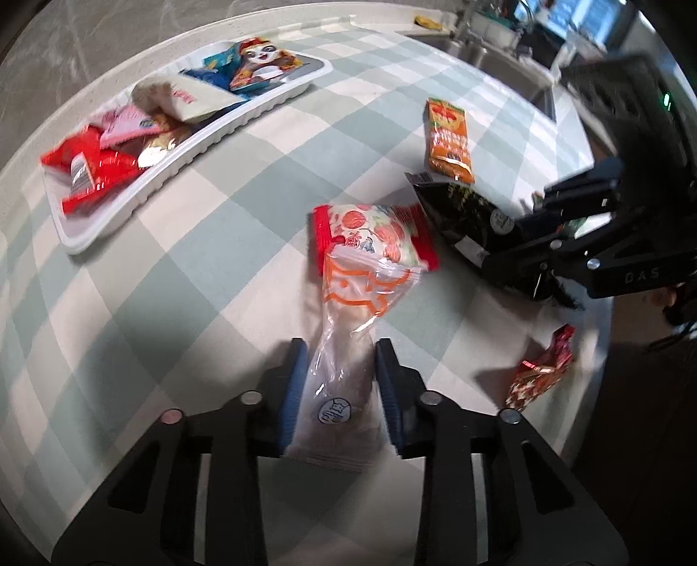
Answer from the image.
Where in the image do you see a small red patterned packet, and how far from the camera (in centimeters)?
(545, 370), 11 cm
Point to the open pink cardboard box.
The camera can't see the open pink cardboard box from here.
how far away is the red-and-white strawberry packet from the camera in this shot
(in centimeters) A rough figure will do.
~14 cm.
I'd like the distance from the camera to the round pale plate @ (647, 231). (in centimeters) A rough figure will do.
No round pale plate in view, so I can't say.
